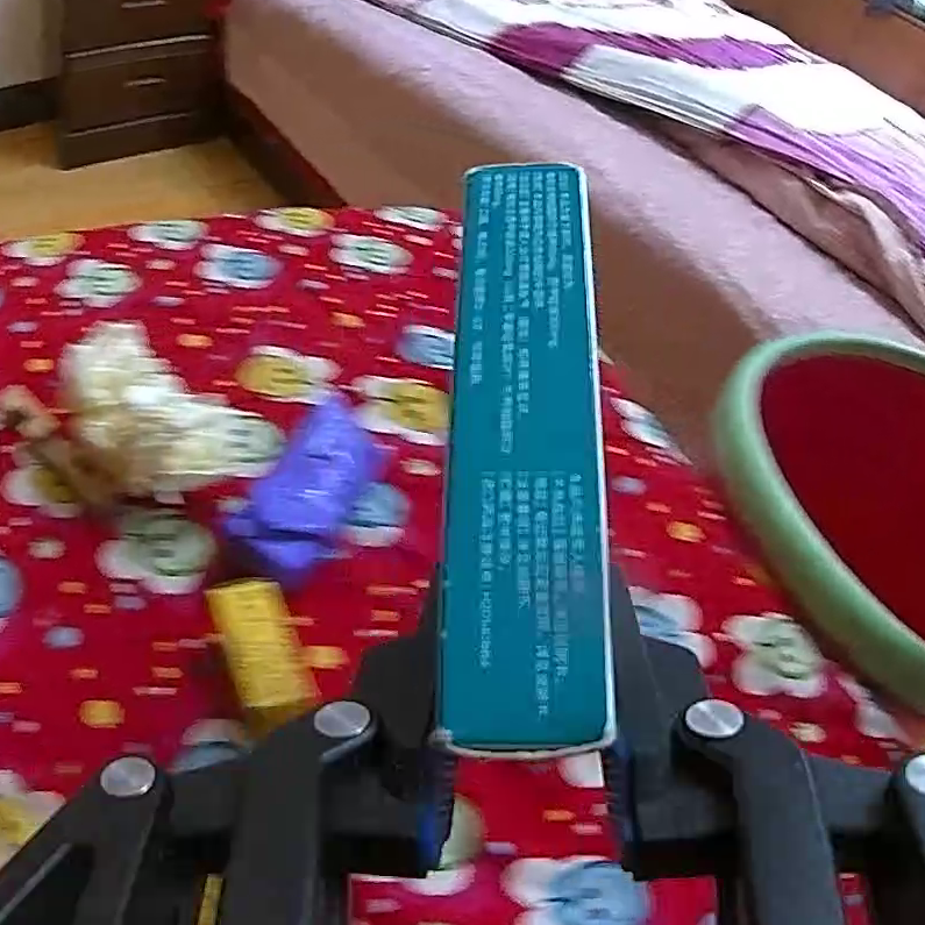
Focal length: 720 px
Input: Which way, left or right, should the yellow box @ (263,650) be dragged across the image to reach the long teal box @ (531,447)?
Output: right
Input: To reach where the long teal box @ (531,447) sits, must the purple wrapper move closer to the camera or farther from the camera?
Output: closer
Input: Which way along the image's horizontal axis does the long teal box @ (531,447) need to go to meet the pale crumpled wad? Reply with left or right.
Output: left
Input: how far and which way, in camera directions (left/right, up/down, forward/back), is the yellow box @ (263,650) from the purple wrapper @ (310,499)? Measure in inches.
Output: left 0.0 in / down 1.4 in / back 1.9 in
Input: Using the pale crumpled wad as the origin, is the yellow box @ (263,650) up or down along the image's vertical axis?
Output: down
Input: Is the pale crumpled wad supposed to come closer to the camera or go farther from the camera to get to the long teal box @ (531,447)?
Output: closer
Input: Using the long teal box @ (531,447) as the origin, is the yellow box @ (263,650) up or down along the image's vertical axis?
Output: down
Input: Is the width of the long teal box @ (531,447) smaller than 1.8 in? Yes or no?
Output: yes
